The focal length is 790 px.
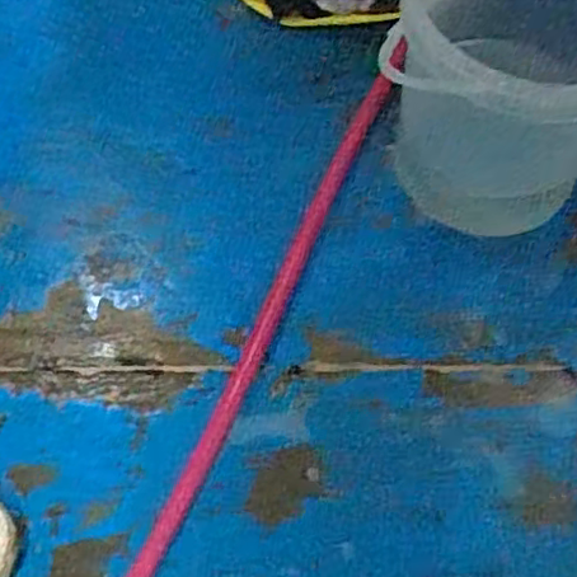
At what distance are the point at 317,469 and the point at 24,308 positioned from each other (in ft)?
1.243

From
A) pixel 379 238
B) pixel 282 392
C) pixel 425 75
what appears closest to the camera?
pixel 425 75

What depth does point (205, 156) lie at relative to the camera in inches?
41.04

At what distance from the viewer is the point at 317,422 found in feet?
2.814

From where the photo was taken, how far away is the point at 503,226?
3.101 feet

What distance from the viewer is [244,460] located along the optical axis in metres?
0.839

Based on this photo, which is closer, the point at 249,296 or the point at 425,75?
the point at 425,75

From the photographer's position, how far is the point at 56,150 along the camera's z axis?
103.9 centimetres

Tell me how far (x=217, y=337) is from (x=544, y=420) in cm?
37.1

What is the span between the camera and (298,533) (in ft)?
2.658

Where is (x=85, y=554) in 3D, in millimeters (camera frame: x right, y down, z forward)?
(-201, 264, 795)

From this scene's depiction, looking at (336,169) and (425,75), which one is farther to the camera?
(336,169)

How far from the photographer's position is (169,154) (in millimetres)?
1046

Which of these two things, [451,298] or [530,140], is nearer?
[530,140]

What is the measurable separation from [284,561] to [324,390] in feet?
0.598

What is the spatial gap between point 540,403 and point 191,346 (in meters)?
0.392

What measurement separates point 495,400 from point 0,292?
1.888ft

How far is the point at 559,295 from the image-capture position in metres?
0.918

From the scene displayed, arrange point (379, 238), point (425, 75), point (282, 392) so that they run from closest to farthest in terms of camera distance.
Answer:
point (425, 75)
point (282, 392)
point (379, 238)

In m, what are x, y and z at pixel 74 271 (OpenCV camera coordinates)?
(-0.253, -0.020, 0.945)

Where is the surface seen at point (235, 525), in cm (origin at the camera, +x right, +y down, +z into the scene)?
(-5.3, 24.1, 81.1)

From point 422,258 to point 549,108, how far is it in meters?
0.261

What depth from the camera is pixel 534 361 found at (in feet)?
2.878
